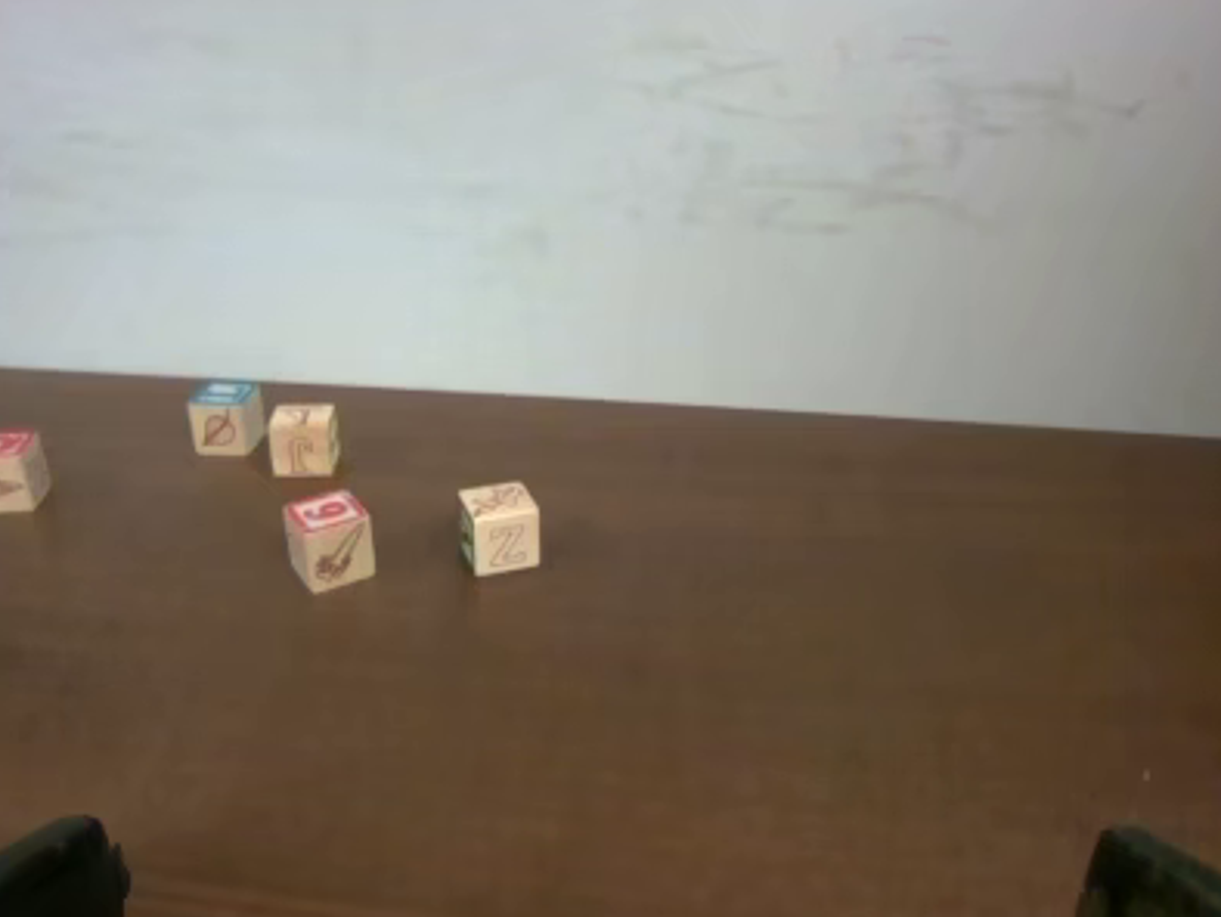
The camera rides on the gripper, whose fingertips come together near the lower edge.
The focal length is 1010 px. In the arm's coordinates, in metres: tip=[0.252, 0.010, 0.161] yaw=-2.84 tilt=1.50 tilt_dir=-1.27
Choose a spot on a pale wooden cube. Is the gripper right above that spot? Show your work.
Pale wooden cube: pixel (497, 509)
Where the gripper would land: below the picture
Gap right in the picture ≈ -0.042 m
Gap up in the picture ≈ 0.325 m
Picture right, in the arm's axes = (cos(yaw), sin(yaw)) = (cos(-2.84), sin(-2.84)) = (-0.955, -0.297)
Picture up, in the arm's axes = (-sin(yaw), cos(yaw)) = (0.297, -0.955)
Move = gap right × picture right + gap up × picture up = -0.042 × (-0.955, -0.297) + 0.325 × (0.297, -0.955) = (0.137, -0.298) m
New position = tip + move = (0.252, 0.010) + (0.137, -0.298) = (0.389, -0.288) m
Distance to move = √(0.137² + (-0.298)²) = 0.328 m
Lined up (within 0.02 m)? 0.328 ≥ 0.02, so no
